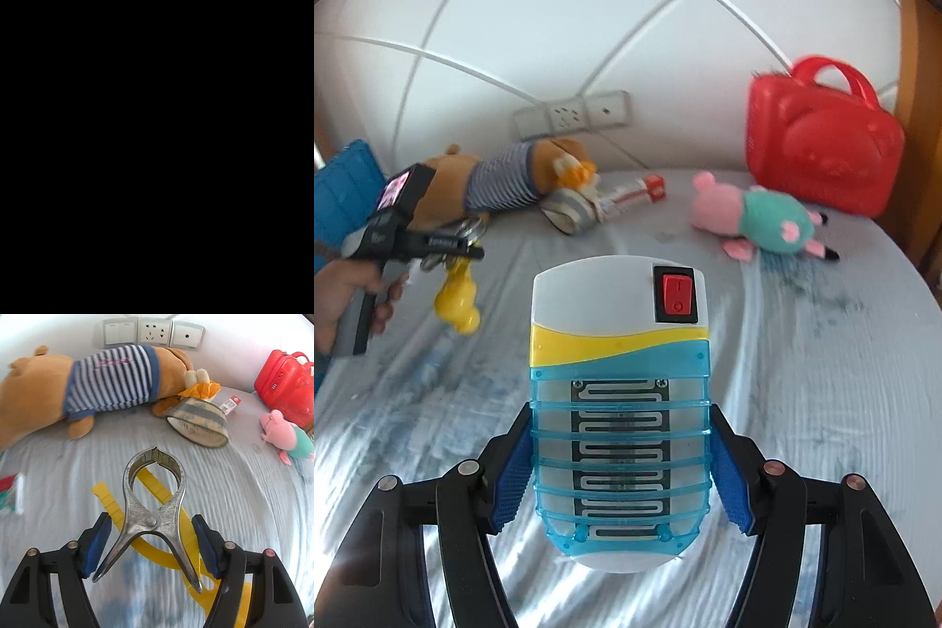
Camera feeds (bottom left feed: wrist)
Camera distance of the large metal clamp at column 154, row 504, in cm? Somewhere near 20.5 centimetres.
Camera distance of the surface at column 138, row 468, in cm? Somewhere near 11.9 centimetres.
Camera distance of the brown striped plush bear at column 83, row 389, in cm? Somewhere near 18.9 centimetres.
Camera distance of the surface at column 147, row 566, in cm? Somewhere near 16.7 centimetres.
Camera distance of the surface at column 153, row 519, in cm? Somewhere near 8.7 centimetres.
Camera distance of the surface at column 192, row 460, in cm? Somewhere near 24.5 centimetres.
